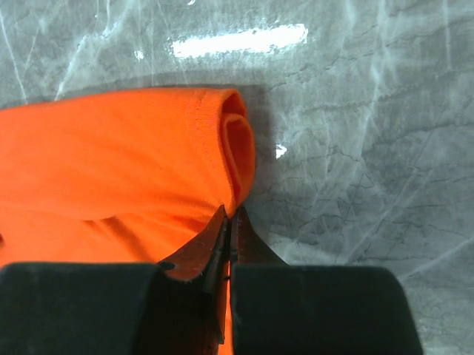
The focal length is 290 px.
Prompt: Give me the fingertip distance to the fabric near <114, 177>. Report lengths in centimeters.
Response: about 7.5 centimeters

